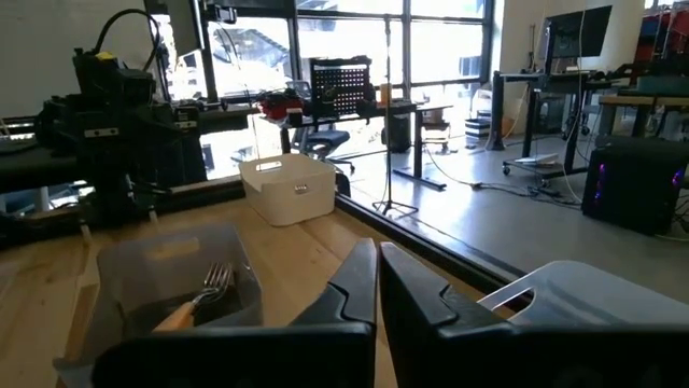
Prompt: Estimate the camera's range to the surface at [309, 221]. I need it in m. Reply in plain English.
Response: The depth is 0.62 metres.

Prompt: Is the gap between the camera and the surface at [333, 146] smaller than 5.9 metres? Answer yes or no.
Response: yes

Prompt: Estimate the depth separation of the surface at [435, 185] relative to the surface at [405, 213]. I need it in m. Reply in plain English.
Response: Approximately 0.55 metres.

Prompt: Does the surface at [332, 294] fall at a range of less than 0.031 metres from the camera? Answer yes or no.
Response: no

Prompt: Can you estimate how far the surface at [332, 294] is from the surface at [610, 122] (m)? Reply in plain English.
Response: 3.37 metres or so.

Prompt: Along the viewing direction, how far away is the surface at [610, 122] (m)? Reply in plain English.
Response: About 2.70 metres from the camera.

